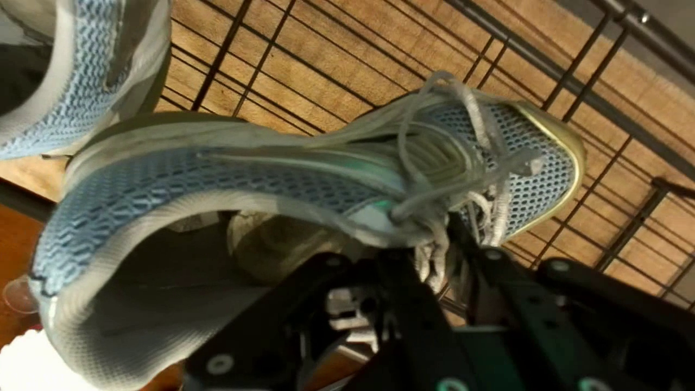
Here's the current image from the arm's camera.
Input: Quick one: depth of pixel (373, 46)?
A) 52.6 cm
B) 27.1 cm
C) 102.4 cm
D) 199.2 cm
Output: A)
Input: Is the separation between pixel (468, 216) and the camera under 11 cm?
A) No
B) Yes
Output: A)
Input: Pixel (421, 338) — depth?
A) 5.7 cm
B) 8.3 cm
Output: B)
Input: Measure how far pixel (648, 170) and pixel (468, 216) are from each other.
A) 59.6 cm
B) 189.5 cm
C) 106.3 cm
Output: A)
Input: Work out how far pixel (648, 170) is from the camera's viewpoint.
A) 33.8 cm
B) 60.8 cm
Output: B)
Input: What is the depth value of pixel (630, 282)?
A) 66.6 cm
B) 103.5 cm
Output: A)
